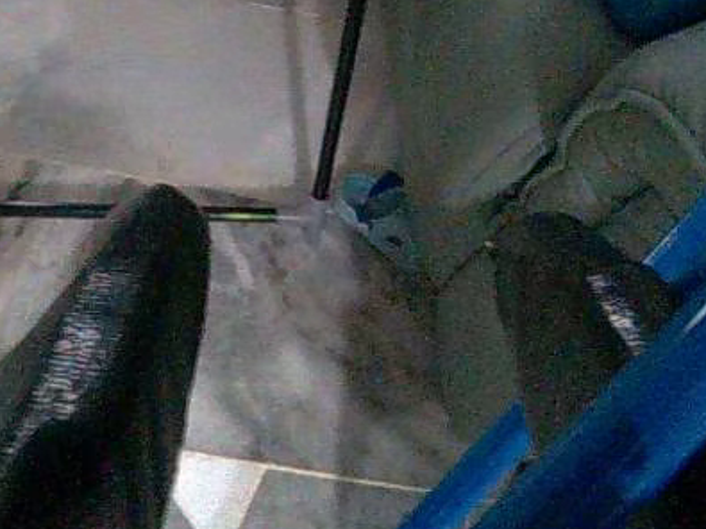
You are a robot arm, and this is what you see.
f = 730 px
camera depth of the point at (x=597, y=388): 7.3 centimeters
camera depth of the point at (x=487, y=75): 53.6 centimeters
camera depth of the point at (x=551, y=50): 49.3 centimeters
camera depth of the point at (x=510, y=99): 51.1 centimeters
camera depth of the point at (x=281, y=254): 81.4 centimeters
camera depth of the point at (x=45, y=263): 75.9 centimeters
